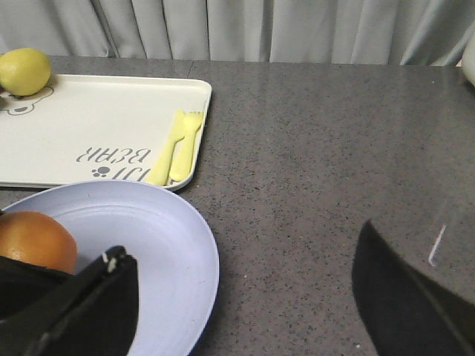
(1) Between the plate near [137, 215] and the tray near [87, 127], which lies closer to the gripper fingers?
Solution: The plate.
(2) Compute the distance along the gripper's forward axis from the finger tips to the orange near [33, 239].
Solution: 12.3 centimetres.
(3) Quick one: lateral offset from the jaws to the orange near [33, 239]?
Solution: Left 14.3 centimetres.
